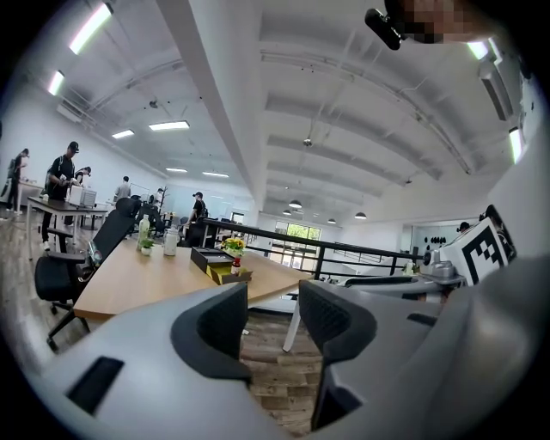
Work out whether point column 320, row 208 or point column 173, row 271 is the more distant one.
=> point column 320, row 208
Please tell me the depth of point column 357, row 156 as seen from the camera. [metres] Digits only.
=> 3.40
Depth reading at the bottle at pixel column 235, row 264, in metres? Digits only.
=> 0.66
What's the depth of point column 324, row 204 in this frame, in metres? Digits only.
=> 6.22
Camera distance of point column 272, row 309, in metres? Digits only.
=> 1.69
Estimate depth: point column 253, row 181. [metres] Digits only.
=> 3.36
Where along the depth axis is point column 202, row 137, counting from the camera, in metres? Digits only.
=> 3.56
